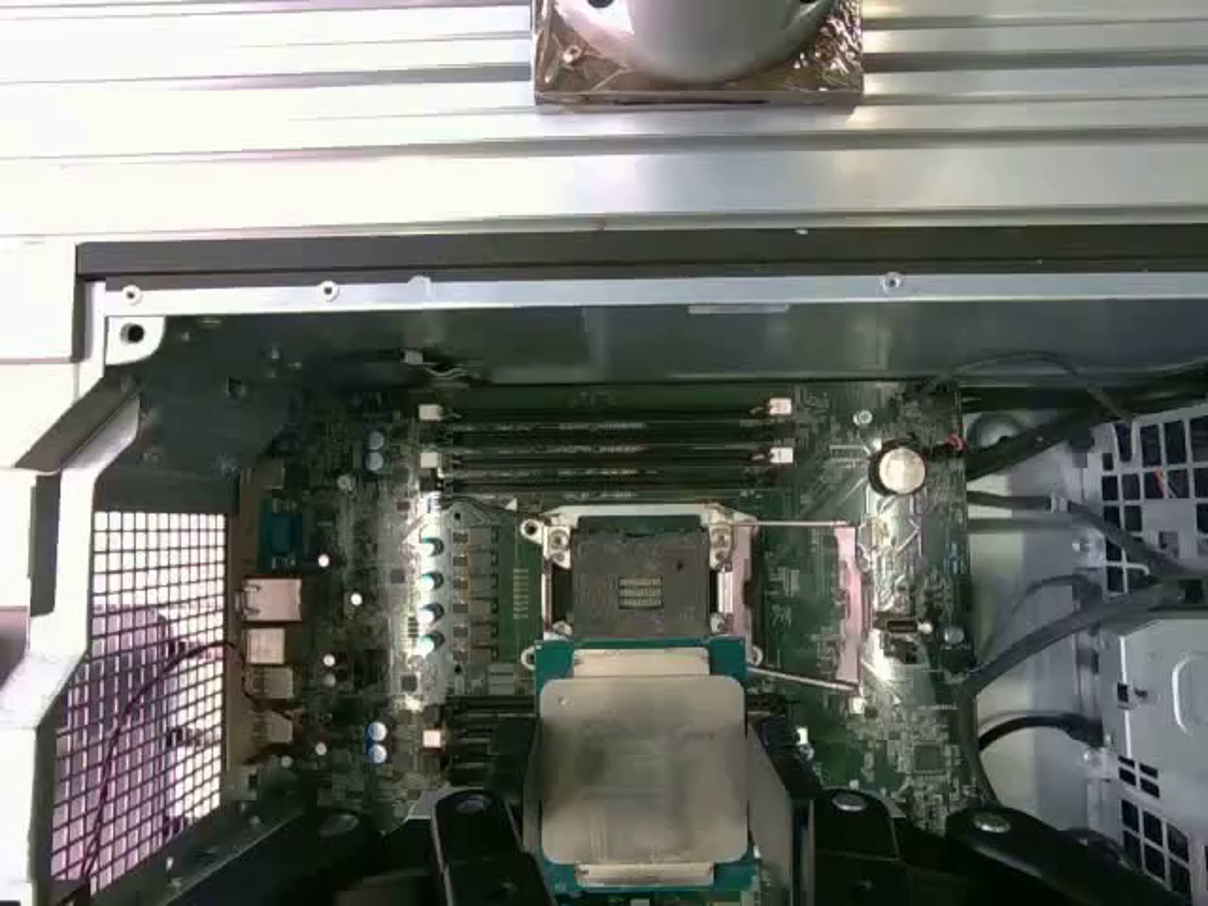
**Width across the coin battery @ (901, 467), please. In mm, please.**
That'd be about 24 mm.

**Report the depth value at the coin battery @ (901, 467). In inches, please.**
13 in, roughly.

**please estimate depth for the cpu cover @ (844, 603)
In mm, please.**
322 mm or so.

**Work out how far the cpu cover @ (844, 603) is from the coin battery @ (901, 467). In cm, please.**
It comes to 6 cm.

